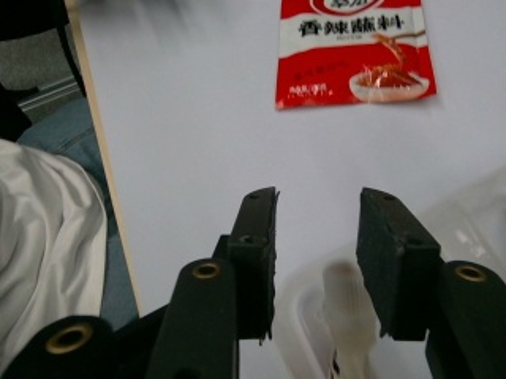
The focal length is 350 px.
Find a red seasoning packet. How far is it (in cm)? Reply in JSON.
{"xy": [354, 59], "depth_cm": 34.4}
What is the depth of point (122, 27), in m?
0.434
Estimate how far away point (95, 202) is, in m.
0.435
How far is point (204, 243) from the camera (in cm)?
30.5
